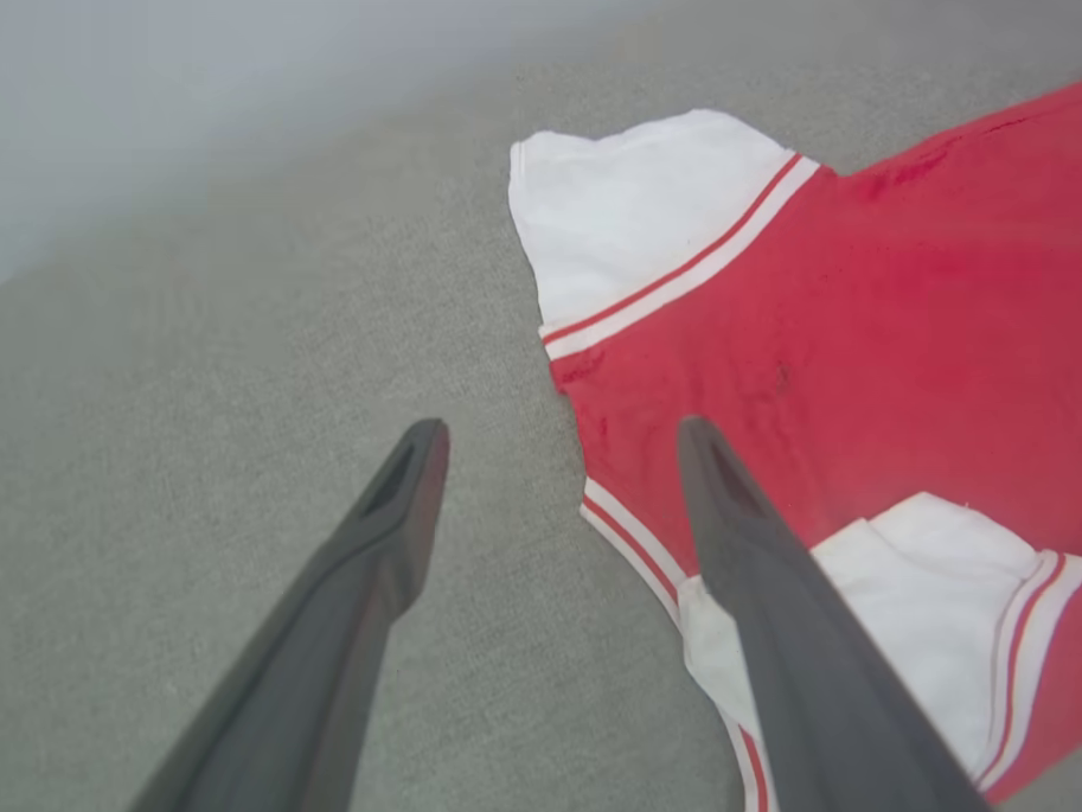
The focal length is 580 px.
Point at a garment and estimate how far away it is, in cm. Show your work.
Location: (954, 332)
Edges: (919, 143), (1014, 792)
Size in pixels = sqrt((1014 - 919)^2 + (792 - 143)^2) = 656 px
Actual size ≈ 30.6 cm
Distance from the camera = focal length * actual size / size in pixels = 580 * 30.6 / 656 = 27.1 cm
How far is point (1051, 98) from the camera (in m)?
0.32
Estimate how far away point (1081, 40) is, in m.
0.34
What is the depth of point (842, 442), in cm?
25.4
